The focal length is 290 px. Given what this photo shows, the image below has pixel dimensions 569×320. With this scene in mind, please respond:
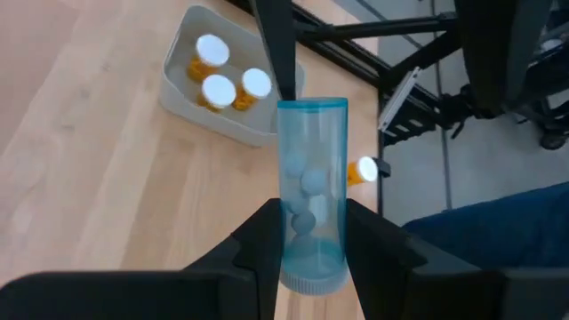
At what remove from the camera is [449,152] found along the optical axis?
2.208m

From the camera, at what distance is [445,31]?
1.726 feet

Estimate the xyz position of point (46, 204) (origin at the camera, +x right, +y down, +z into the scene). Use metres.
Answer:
(-0.260, 0.046, 0.309)

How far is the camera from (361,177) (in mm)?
495

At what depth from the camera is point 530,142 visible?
10.234 ft

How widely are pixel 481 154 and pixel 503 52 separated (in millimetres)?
2904

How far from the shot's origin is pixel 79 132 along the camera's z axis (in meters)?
0.343

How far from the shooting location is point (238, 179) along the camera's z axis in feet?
1.432

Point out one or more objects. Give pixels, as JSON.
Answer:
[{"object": "clear blue bottle", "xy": [310, 192]}]

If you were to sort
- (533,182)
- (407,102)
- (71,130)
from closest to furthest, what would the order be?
(71,130)
(407,102)
(533,182)

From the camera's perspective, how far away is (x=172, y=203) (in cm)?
37.7

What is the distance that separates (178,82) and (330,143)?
1.281ft

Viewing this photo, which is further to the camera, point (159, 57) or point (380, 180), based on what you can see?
point (380, 180)

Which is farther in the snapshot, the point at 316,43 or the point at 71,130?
the point at 316,43

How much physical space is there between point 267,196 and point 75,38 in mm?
334

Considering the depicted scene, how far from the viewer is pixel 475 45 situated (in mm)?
86

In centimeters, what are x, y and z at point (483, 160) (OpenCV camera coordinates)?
(170.0, -1.9, 246.7)

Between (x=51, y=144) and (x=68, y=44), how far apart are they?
0.440 feet
